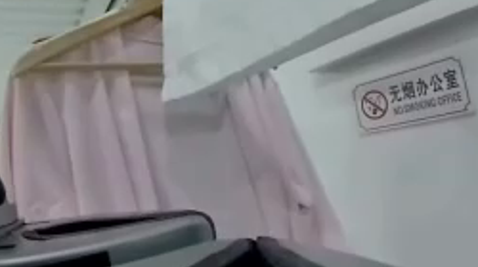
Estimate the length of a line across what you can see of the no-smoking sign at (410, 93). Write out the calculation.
Actual size ≈ 12.0 cm
Endpoints: (405, 68), (417, 125)
Apparent size = √((417 - 405)² + (125 - 68)²) = 58 px
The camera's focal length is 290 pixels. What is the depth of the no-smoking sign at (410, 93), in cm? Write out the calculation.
Depth = focal length · actual size / apparent size = 290 · 12.0 / 58 = 60.0 cm
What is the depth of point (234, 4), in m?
0.273
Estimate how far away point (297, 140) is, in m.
0.567
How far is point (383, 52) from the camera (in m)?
0.583
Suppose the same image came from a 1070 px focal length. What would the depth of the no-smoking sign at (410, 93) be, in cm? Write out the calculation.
Depth = focal length · actual size / apparent size = 1070 · 12.0 / 58 = 221.4 cm
